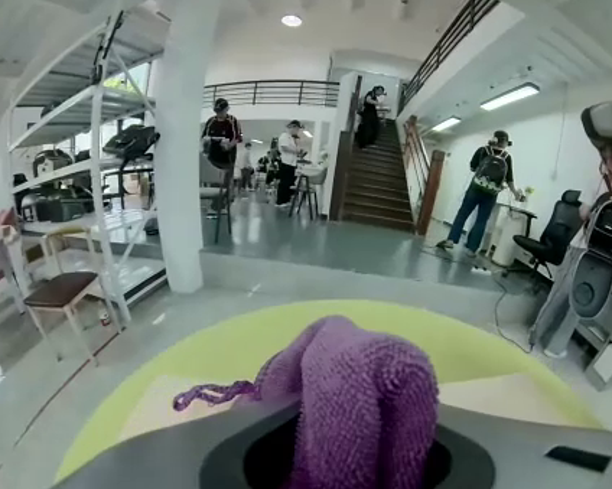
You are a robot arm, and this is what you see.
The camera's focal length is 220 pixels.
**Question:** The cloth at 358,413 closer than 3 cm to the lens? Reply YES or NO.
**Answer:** NO.

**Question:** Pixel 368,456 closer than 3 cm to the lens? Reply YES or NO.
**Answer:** NO.

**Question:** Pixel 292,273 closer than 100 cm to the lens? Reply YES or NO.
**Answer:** NO.

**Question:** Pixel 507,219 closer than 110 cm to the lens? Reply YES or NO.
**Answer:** NO.

